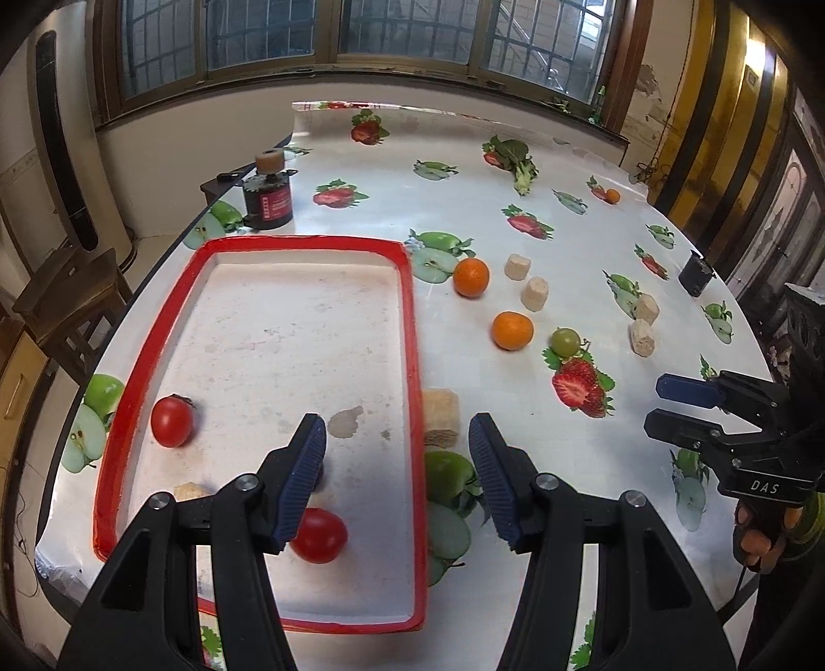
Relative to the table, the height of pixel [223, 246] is 0.9 in.
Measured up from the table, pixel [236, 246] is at 0.9 in.
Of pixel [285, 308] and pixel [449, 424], pixel [285, 308] is lower.
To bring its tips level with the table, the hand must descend 3.1 in.
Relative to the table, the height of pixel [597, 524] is 5.2 in.
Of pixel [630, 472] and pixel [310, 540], pixel [630, 472] is lower.
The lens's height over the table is 8.0 in.
